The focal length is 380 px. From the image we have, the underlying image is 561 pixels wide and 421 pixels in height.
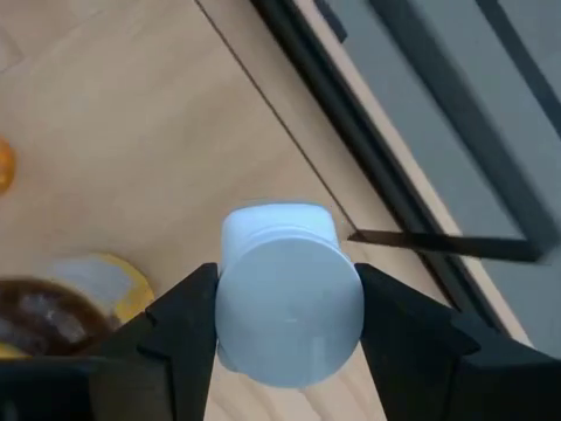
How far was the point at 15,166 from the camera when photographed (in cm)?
20.5

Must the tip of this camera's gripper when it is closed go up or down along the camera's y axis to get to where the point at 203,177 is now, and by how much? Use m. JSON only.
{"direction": "up", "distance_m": 0.040}

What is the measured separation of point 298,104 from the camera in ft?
0.94

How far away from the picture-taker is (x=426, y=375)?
0.231 feet

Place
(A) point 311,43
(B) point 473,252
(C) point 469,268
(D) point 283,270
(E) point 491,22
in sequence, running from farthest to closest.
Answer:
(E) point 491,22, (C) point 469,268, (A) point 311,43, (B) point 473,252, (D) point 283,270

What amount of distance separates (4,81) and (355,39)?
9.36 inches

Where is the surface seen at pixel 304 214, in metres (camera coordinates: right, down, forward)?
(0.007, 0.001, 0.110)

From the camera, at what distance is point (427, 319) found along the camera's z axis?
0.07m

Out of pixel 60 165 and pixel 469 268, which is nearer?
pixel 60 165

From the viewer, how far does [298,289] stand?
91 millimetres

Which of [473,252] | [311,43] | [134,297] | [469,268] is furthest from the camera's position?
[469,268]

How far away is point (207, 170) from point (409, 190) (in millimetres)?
155

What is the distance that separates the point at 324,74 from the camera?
28.0 centimetres

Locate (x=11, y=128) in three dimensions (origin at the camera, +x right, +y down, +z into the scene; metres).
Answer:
(-0.155, -0.048, 0.206)

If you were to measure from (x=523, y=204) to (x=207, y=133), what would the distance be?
0.550ft

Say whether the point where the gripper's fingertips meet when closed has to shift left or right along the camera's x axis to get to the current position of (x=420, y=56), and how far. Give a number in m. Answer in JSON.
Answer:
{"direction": "right", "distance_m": 0.038}

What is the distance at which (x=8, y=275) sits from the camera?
20.3cm

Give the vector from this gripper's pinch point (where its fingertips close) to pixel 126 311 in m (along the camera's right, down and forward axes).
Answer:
(-0.073, 0.027, 0.058)

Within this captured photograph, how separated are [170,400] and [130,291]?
13.6 centimetres

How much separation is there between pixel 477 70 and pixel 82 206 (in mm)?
1423

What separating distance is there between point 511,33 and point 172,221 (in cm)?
153.6

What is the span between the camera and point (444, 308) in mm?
79

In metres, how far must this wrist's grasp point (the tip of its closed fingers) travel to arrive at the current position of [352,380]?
0.22

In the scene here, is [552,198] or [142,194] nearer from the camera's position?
[142,194]

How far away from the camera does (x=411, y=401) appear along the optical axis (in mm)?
75

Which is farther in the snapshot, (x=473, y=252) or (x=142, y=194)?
(x=142, y=194)

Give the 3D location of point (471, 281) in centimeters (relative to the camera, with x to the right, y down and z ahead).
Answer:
(14.7, 5.5, 30.1)
